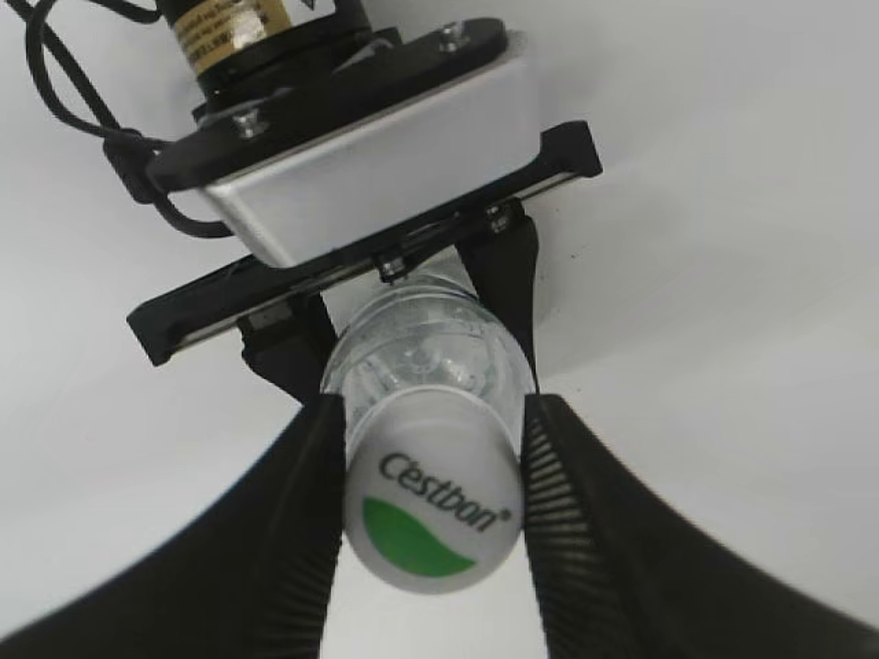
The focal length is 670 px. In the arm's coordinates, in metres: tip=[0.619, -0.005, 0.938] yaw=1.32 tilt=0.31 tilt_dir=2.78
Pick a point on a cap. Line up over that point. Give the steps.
Cap: pixel (433, 507)
Where the gripper would land: (436, 445)
Gap right in the image ≈ -0.001 m
Gap up in the image ≈ -0.002 m
Image right, in the arm's axes = (cos(yaw), sin(yaw)) = (cos(1.32), sin(1.32)) = (0.248, 0.969)
Image up, in the arm's axes = (-sin(yaw), cos(yaw)) = (-0.969, 0.248)
Move = gap right × image right + gap up × image up = -0.001 × (0.248, 0.969) + (-0.002) × (-0.969, 0.248) = (0.002, -0.001) m
New position = tip + move = (0.619, -0.005) + (0.002, -0.001) = (0.621, -0.006) m
Distance to move = √(0.002² + (-0.001)²) = 0.002 m
Lined up to begin with (within 0.02 m)? 0.002 < 0.02, so yes
